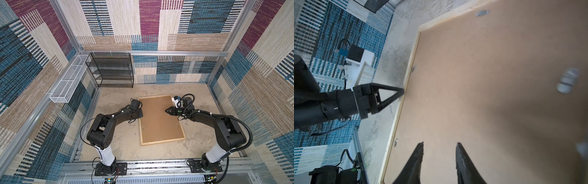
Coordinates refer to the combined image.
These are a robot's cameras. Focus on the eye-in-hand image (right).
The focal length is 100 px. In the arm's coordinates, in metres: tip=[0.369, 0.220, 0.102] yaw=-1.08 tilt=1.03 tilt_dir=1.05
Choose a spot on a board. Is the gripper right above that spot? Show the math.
Board: pixel (484, 95)
Going straight down, the gripper lands at: (475, 142)
Error right in the image: about 0.023 m
Error up in the image: about 0.062 m
Image right, in the arm's axes = (cos(yaw), sin(yaw)) = (cos(-1.08), sin(-1.08)) = (0.471, -0.882)
Image up, in the arm's axes = (-sin(yaw), cos(yaw)) = (0.882, 0.471)
Move = error right * image right + error up * image up = 0.023 * (0.471, -0.882) + 0.062 * (0.882, 0.471) = (0.066, 0.009) m
Target = tip + move = (0.369, 0.220) + (0.066, 0.009) = (0.435, 0.229) m
Length of the move = sqrt(0.066^2 + 0.009^2) = 0.067 m
Lined up (within 0.02 m)? 0.067 >= 0.02, so no
